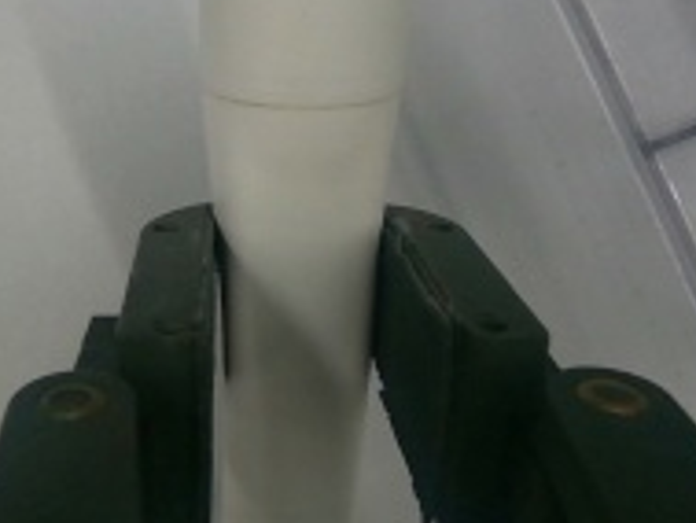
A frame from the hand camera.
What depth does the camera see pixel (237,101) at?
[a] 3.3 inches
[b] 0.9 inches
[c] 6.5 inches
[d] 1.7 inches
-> [a]
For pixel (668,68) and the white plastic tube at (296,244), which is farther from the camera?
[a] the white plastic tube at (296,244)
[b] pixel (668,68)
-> [b]
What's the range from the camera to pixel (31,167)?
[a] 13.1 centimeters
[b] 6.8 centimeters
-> [a]
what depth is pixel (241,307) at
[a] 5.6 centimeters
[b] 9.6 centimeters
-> [b]
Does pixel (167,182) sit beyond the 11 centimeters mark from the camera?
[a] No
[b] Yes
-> [b]
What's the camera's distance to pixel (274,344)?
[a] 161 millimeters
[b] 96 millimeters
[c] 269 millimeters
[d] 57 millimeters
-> [b]
